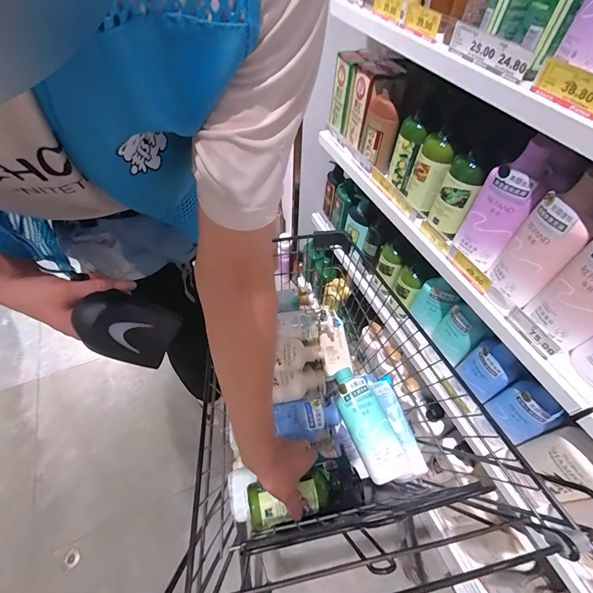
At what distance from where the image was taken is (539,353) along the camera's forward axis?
52.4cm

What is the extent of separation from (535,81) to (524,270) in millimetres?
261

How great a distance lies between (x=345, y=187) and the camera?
1011mm

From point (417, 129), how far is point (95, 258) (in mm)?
654

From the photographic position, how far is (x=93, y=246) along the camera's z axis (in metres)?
0.535

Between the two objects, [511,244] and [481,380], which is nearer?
[511,244]

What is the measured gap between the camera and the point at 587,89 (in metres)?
0.369

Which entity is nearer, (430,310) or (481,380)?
(481,380)

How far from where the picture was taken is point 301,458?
0.479 m

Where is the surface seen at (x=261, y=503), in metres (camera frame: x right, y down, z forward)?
(-0.052, 0.306, 0.478)

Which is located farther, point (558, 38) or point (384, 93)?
point (384, 93)

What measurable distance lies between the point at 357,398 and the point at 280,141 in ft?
1.724

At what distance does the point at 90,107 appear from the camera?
0.215 meters

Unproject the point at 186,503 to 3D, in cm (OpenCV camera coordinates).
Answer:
(-34.2, 64.4, 100.7)

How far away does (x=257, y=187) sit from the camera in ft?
0.872

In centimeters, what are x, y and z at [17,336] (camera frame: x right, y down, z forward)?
(-116.1, 16.9, 134.8)

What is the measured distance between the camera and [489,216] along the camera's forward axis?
55.1 centimetres

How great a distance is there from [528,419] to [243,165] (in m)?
0.673

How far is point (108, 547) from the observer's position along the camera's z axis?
3.109ft

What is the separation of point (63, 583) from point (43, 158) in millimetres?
1168

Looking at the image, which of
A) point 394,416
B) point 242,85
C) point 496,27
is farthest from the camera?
point 394,416

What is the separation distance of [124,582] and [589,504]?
1115mm

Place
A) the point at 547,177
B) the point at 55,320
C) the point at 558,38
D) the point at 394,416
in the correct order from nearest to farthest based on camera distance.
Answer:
1. the point at 55,320
2. the point at 558,38
3. the point at 547,177
4. the point at 394,416
